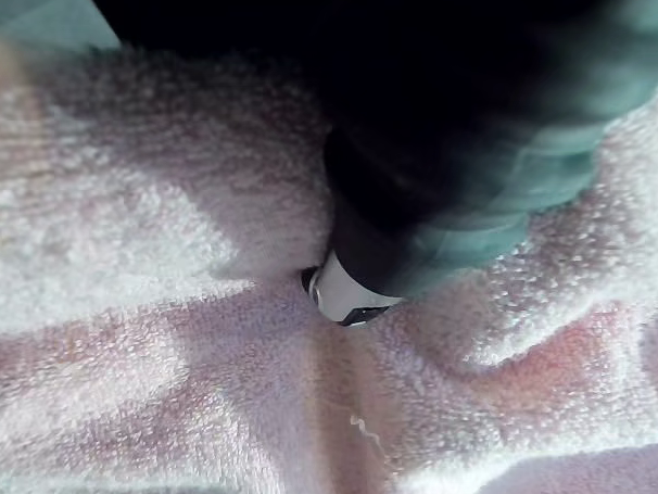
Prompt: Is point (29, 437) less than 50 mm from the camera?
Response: no

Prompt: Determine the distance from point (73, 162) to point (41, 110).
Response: 15 mm

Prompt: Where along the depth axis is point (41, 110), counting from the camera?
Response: 88 mm

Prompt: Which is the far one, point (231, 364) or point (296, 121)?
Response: point (231, 364)

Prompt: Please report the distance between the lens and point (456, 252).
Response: 74 mm

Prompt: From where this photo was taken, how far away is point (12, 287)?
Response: 95 mm

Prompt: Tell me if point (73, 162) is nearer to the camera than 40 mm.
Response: no

